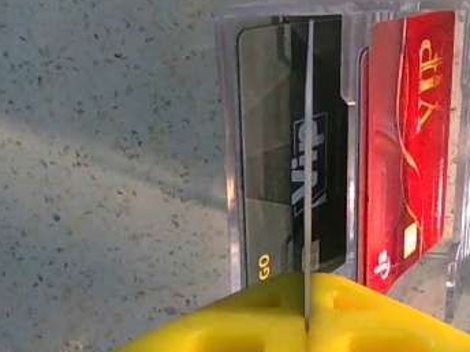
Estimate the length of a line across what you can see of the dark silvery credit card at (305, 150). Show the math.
Physical span ≈ 3.0 cm
Edge pixels: (242, 151), (345, 150)
Apparent span = √((345 - 242)² + (151 - 150)²) = 103 px
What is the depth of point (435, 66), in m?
0.17
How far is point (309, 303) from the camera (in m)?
0.08
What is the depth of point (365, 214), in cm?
15.3
